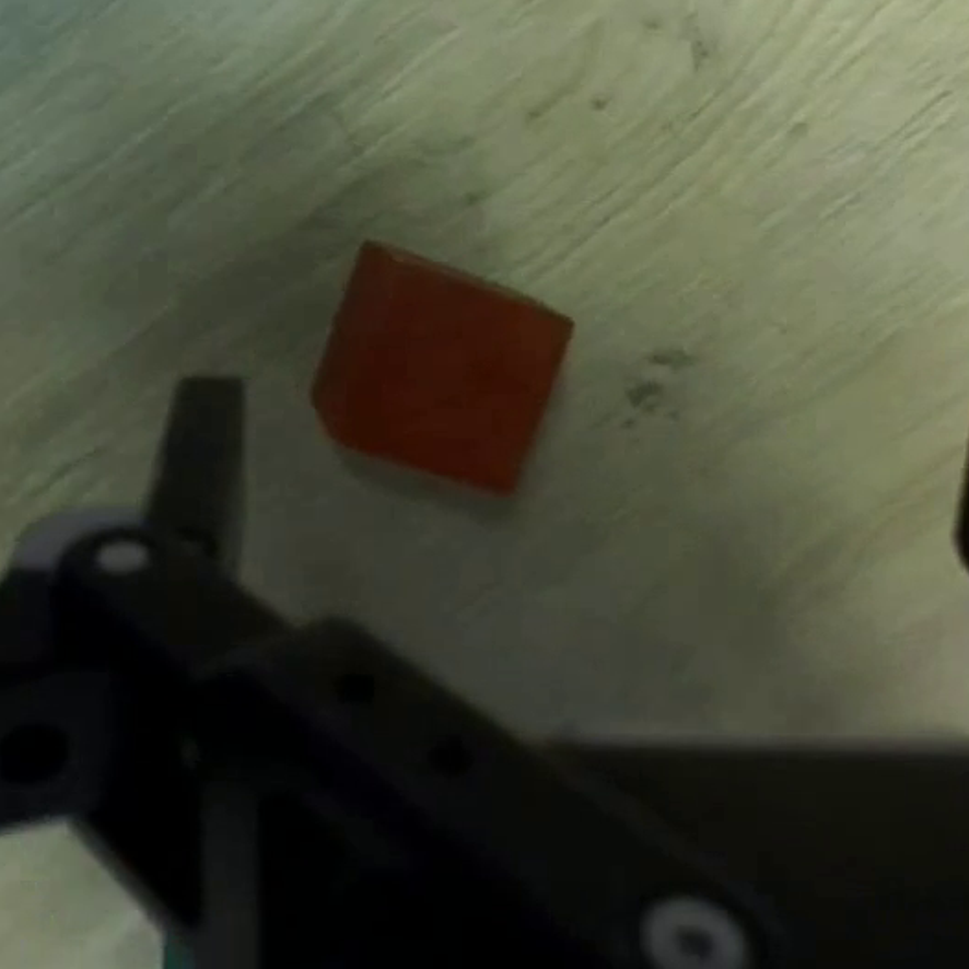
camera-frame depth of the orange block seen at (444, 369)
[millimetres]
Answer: 302
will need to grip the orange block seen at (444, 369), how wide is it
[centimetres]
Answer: 5.3
